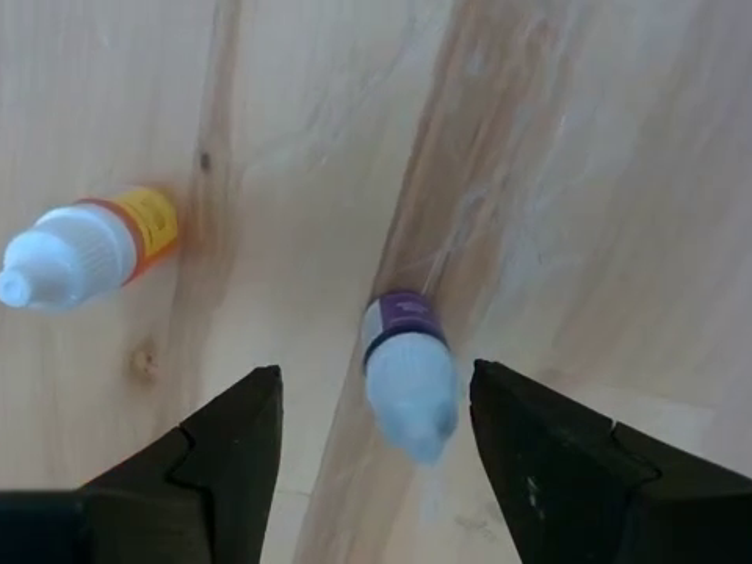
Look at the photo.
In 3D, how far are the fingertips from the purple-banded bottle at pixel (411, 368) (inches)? 0.4
